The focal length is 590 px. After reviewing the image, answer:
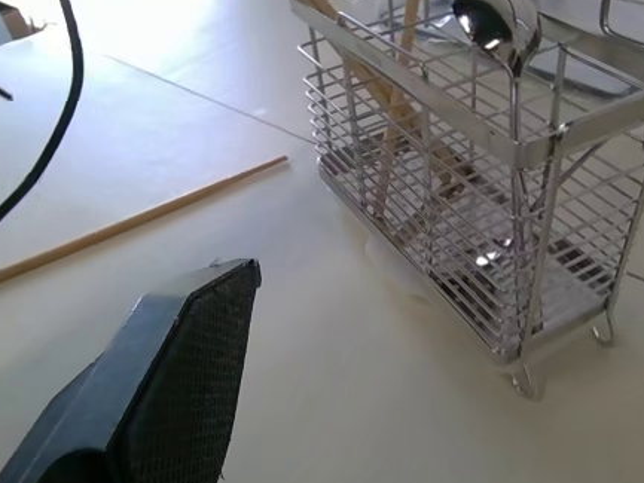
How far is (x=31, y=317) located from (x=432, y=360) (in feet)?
0.795

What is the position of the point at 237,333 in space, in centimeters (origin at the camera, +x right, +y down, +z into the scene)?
(-1.3, 1.4, 9.3)

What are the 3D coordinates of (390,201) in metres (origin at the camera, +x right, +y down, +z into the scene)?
(0.046, -0.027, 0.387)

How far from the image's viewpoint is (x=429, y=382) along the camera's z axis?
28.7cm

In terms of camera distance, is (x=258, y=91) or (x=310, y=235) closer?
(x=310, y=235)

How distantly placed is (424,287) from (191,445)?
265 millimetres

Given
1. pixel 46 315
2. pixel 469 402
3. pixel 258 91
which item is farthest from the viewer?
pixel 258 91

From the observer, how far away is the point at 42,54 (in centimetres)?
68.5

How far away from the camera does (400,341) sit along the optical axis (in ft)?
1.017

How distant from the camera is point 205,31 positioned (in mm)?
688

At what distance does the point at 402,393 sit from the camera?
28.5 cm

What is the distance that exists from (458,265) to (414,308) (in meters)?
0.038

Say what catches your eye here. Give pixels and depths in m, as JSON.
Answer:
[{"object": "metal spoon", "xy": [498, 20], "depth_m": 0.235}]

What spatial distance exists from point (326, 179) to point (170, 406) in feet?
1.196

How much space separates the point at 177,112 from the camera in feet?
1.797

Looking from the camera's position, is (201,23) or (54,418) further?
(201,23)

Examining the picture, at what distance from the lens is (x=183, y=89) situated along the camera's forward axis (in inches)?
22.93

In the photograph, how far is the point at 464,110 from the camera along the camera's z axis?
0.200 meters
